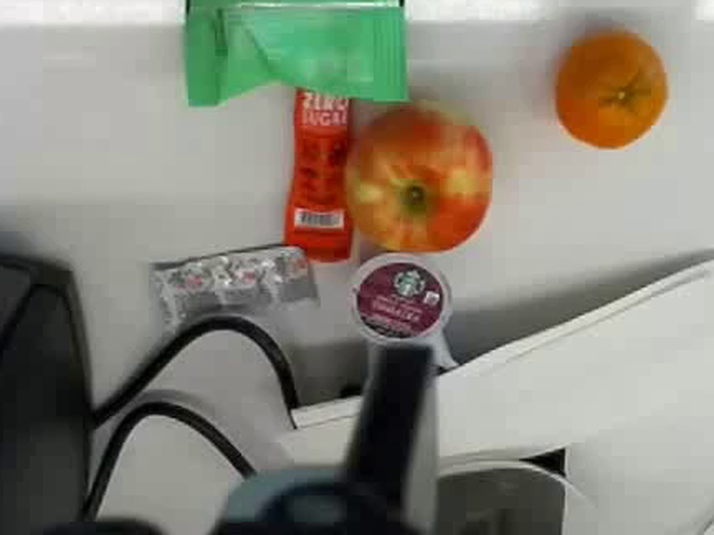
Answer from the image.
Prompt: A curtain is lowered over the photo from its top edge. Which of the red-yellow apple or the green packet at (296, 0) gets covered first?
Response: the green packet

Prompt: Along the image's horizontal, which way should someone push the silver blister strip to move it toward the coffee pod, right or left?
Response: right

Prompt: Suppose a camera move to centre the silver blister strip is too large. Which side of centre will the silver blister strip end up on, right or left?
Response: right

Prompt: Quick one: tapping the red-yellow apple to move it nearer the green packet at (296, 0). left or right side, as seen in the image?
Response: right

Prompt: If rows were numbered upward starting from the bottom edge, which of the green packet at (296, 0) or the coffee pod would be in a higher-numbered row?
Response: the green packet

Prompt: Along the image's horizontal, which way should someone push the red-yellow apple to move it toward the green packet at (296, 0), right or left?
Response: left

